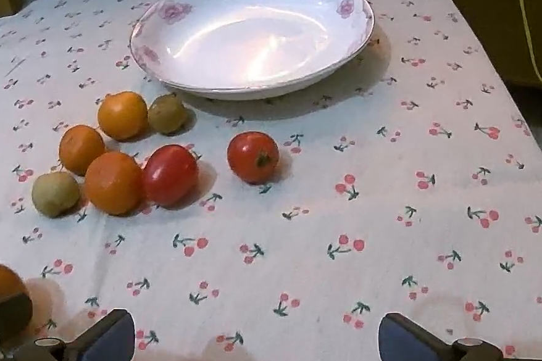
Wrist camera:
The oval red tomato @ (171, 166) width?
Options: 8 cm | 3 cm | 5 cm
3 cm
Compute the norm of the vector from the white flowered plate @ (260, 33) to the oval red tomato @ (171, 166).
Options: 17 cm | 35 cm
17 cm
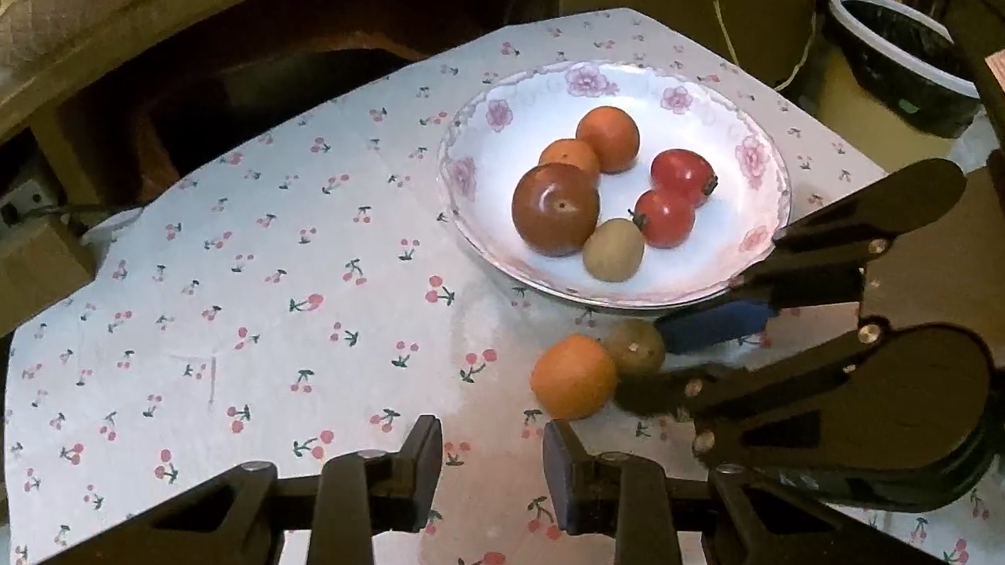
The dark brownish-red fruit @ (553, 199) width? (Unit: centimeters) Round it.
4 cm
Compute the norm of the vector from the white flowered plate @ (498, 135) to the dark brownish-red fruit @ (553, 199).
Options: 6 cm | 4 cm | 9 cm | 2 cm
9 cm
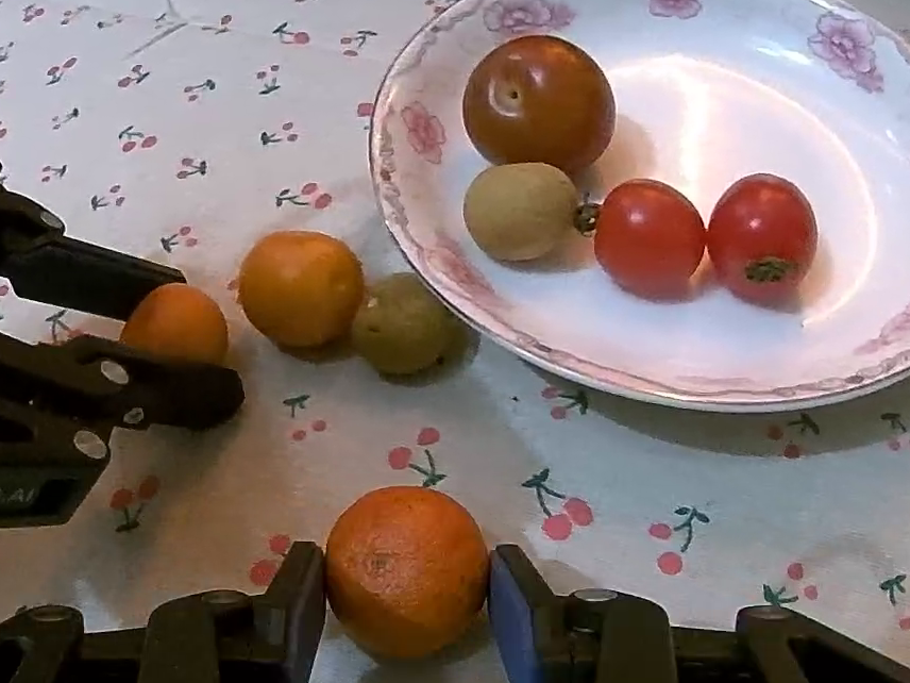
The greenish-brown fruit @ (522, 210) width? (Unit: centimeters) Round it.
3 cm
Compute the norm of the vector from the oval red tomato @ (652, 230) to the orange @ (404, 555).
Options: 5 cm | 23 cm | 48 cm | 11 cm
11 cm
